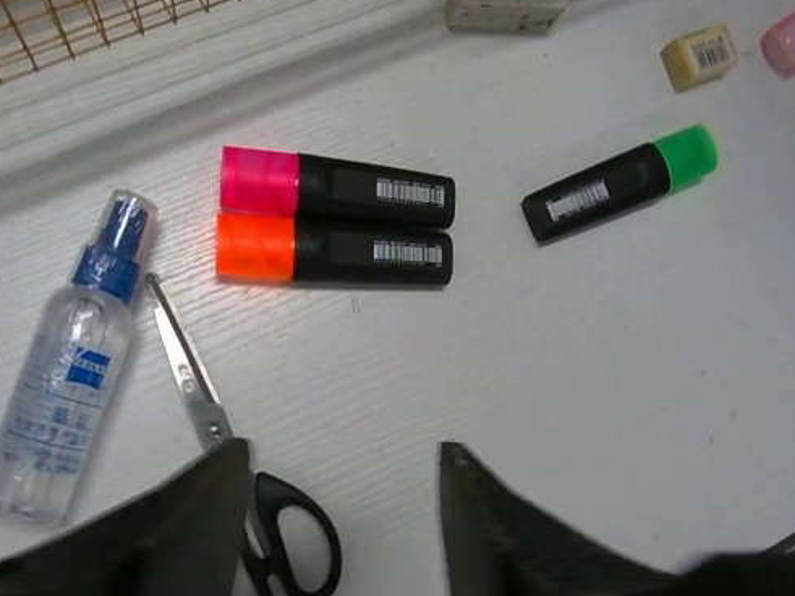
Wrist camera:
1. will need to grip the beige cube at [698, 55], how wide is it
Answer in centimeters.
2.6 centimeters
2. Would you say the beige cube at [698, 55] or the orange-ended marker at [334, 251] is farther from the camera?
The beige cube
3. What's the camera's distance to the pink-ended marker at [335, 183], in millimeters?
273 millimeters
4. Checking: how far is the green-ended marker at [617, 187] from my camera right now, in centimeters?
30.6 centimeters
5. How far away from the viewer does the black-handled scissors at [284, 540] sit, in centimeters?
27.9 centimeters
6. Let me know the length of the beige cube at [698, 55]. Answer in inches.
1.5 inches
